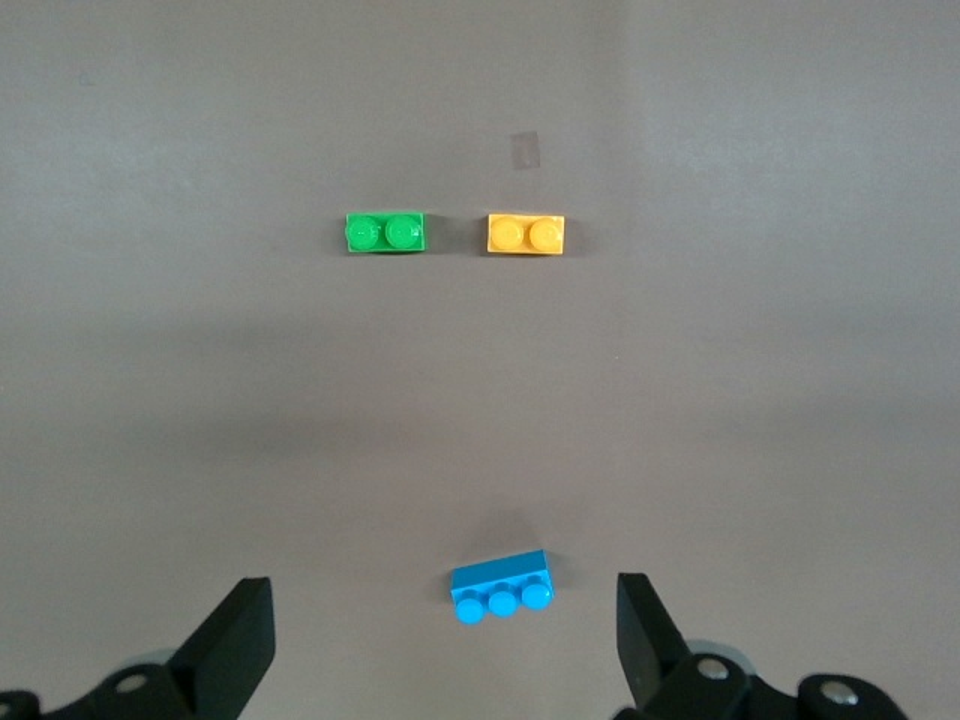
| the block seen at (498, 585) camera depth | 54.5 centimetres |
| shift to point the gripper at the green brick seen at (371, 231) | Left by 8.1 centimetres, then up by 14.3 centimetres |
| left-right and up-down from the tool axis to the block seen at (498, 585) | Right by 2.3 centimetres, then down by 17.7 centimetres |
